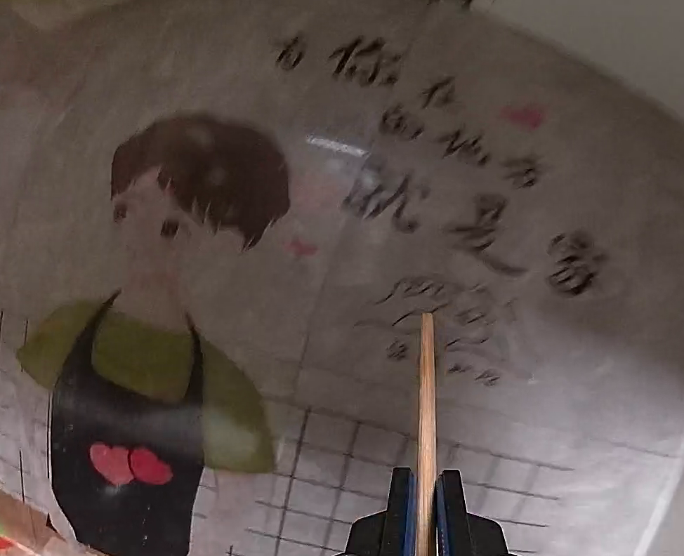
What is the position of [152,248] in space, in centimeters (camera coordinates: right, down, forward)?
(-15.6, -3.0, 33.2)

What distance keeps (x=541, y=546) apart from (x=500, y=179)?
13.50 inches

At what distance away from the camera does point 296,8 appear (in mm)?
340

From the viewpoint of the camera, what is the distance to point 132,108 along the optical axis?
0.337 metres

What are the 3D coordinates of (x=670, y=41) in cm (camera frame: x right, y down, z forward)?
(26.1, -23.0, 25.5)

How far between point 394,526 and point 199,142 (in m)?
0.331

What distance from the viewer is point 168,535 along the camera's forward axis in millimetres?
322

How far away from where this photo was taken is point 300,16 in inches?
13.37

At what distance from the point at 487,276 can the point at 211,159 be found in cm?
24.2

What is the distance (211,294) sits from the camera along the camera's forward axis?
330 millimetres

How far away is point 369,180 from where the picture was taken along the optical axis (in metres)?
0.333

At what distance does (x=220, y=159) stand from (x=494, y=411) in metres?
0.305

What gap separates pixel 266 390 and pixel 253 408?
18mm

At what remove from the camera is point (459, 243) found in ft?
1.086

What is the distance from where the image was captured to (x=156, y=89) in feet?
1.108

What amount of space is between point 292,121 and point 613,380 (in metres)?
0.358

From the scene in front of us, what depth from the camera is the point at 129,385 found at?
1.075 ft

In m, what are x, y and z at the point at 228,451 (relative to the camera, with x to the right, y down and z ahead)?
(-0.097, 0.136, 0.325)
